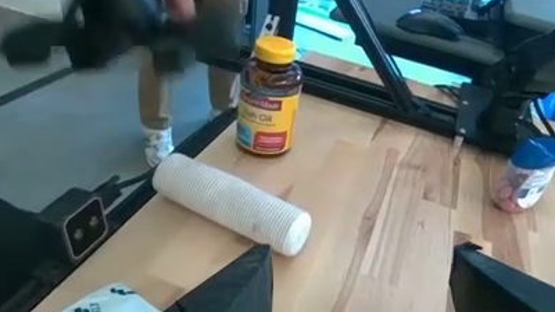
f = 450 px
Q: Looking from the yellow lid in the image, is the white roll up or down?
A: down
Q: If the fingers spread to 1 in, is the white roll too wide for them? True or false?
A: True
